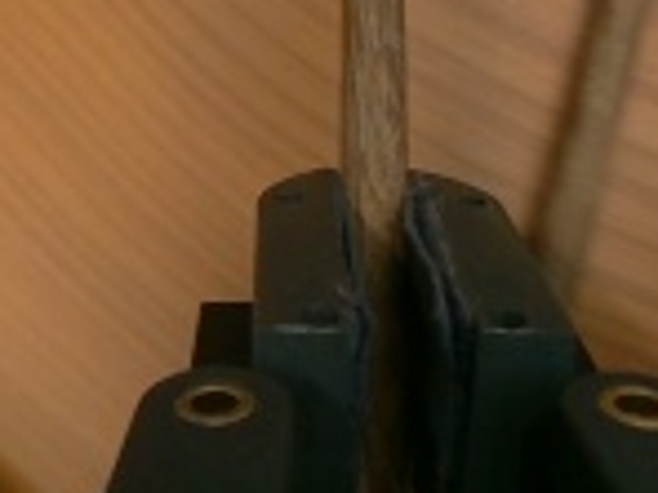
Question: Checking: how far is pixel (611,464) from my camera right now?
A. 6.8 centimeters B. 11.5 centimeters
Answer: A

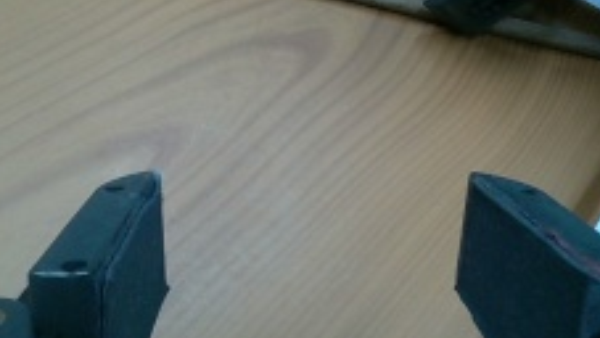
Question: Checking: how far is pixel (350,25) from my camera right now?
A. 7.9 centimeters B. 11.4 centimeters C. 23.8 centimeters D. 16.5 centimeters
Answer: C

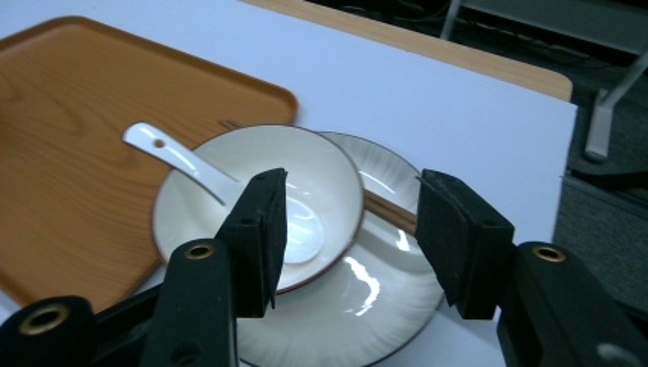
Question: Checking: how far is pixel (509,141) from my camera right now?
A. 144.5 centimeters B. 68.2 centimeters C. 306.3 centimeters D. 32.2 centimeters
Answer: D

